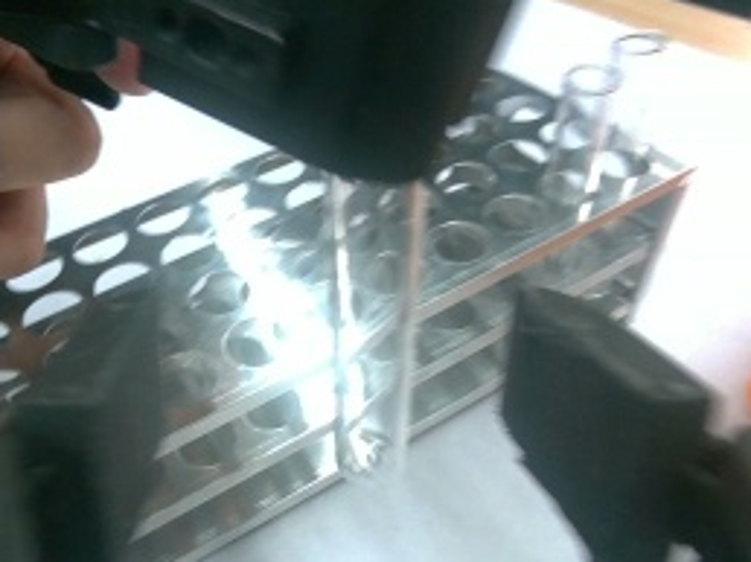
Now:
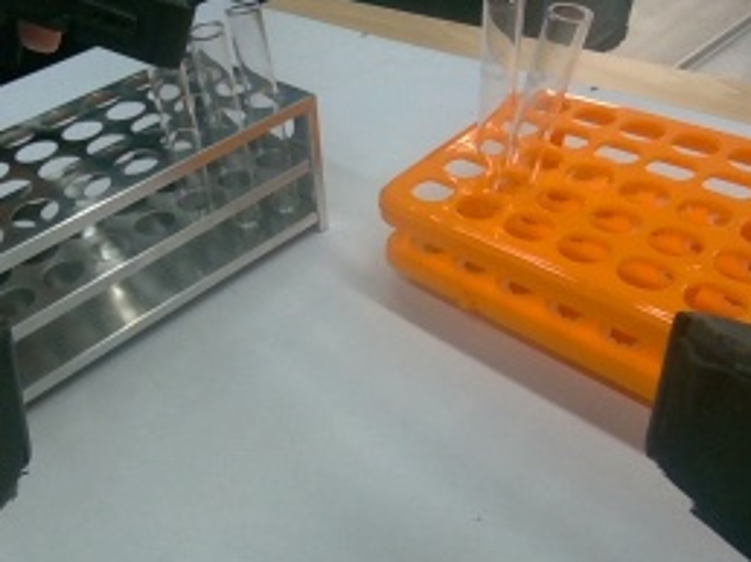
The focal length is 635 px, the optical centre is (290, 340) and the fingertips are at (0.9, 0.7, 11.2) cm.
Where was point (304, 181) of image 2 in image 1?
[631, 270]
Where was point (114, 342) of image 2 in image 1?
[321, 484]
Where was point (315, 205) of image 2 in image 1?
[633, 293]
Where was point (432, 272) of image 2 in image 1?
out of view
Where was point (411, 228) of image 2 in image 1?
out of view
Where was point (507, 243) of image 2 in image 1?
out of view
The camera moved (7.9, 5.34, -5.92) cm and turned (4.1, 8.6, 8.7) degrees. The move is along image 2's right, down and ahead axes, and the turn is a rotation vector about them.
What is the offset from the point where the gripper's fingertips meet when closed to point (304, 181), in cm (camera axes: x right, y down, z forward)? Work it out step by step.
In image 1: (631, 270)
Lens distortion: small
Without the rotation = (631, 270) rotated by (-4.1, -8.6, -8.7) degrees = (505, 278)
Shift in x = 505 − 304 = 201 px
Pixels from centre = 505 − 290 = 215 px
Depth = (focal length × move right − pixels from centre × move ahead) ÷ shift = (635 × 7.9 − 215 × (-5.92)) ÷ 201 = (5016.5 − (-1272.8)) ÷ 201 = 6289.3 ÷ 201 = 31.3 cm
Right of the camera = (x − centre x) × depth ÷ focal length = (304 − 290) × 31.3 ÷ 635 = 0.7 cm
Down from the camera = (y − centre y) × depth ÷ focal length = (181 − 340) × 31.3 ÷ 635 = -7.8 cm
Offset = (right, down, depth) − fingertips = (0.7, -7.8, 31.3) − (0.9, 0.7, 11.2) = (-0.2, -8.5, 20.1) cm
Between the fingers? no
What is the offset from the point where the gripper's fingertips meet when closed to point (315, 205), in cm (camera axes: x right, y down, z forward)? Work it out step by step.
In image 1: (633, 293)
Lens distortion: small
Without the rotation = (633, 293) rotated by (-4.1, -8.6, -8.7) degrees = (511, 299)
Shift in x = 511 − 315 = 196 px
Pixels from centre = 511 − 290 = 221 px
Depth = (focal length × move right − pixels from centre × move ahead) ÷ shift = (635 × 7.9 − 221 × (-5.92)) ÷ 196 = (5016.5 − (-1308.32)) ÷ 196 = 6324.82 ÷ 196 = 32.3 cm
Right of the camera = (x − centre x) × depth ÷ focal length = (315 − 290) × 32.3 ÷ 635 = 1.3 cm
Down from the camera = (y − centre y) × depth ÷ focal length = (205 − 340) × 32.3 ÷ 635 = -6.9 cm
Offset = (right, down, depth) − fingertips = (1.3, -6.9, 32.3) − (0.9, 0.7, 11.2) = (0.4, -7.6, 21.1) cm
Between the fingers? no
